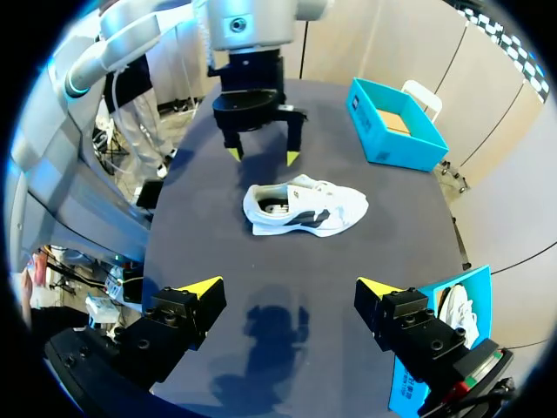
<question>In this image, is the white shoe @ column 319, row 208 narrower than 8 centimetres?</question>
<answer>No.</answer>
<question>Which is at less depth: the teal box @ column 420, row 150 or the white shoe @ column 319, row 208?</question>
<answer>The white shoe.</answer>
